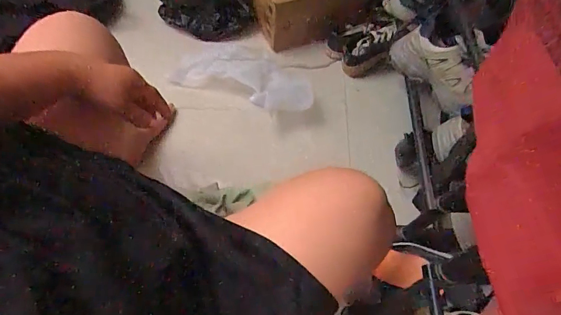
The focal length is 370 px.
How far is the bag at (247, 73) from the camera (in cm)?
99.0
